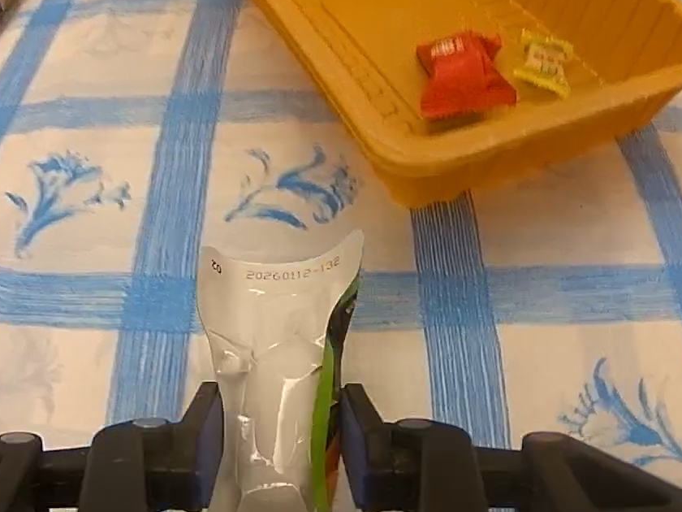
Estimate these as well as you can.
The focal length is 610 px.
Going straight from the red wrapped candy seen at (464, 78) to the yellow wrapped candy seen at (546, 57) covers 6.6 cm.
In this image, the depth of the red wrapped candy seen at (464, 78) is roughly 27.2 cm.
